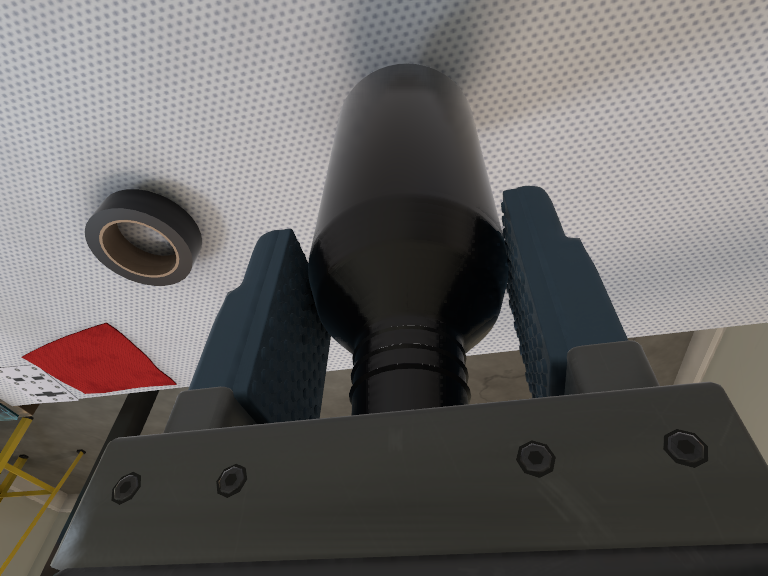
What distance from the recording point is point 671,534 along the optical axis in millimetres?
50

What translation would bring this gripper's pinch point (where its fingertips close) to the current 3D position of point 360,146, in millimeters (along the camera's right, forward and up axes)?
(-13, 1, 34)

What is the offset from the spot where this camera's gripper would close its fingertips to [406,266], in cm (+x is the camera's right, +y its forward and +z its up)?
(-0.1, -2.9, -0.3)

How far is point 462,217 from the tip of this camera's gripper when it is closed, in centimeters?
2.7

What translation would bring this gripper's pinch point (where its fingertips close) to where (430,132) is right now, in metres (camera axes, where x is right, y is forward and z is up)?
(0.007, 0.000, 0.037)

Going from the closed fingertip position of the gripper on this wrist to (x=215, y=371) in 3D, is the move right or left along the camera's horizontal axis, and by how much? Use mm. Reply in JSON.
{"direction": "left", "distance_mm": 40}

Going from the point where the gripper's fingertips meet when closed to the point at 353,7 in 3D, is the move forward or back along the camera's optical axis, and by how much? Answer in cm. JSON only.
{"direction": "forward", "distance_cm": 5.4}

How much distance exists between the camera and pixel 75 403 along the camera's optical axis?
1949 mm

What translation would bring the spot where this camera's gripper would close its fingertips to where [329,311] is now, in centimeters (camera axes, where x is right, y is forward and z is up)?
(-2.0, -1.7, -1.4)

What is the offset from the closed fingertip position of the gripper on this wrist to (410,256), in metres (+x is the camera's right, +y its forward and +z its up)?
(-0.001, -0.029, -0.001)

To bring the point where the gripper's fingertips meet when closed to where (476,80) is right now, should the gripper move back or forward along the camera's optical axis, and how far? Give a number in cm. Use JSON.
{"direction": "forward", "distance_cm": 7.3}

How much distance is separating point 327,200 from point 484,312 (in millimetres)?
53

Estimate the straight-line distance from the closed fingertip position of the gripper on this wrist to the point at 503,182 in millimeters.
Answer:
133

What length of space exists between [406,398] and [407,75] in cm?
12.1

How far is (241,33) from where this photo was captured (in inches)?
7.60

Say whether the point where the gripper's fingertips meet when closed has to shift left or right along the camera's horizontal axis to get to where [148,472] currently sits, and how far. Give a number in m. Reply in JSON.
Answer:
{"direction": "left", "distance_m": 0.043}

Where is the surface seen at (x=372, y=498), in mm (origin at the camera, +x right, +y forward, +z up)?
(-2, 60, -28)

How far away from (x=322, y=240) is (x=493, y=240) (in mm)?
43

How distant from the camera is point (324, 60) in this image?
0.655ft

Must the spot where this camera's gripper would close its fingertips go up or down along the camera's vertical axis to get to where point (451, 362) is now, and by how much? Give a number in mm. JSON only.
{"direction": "down", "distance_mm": 23}
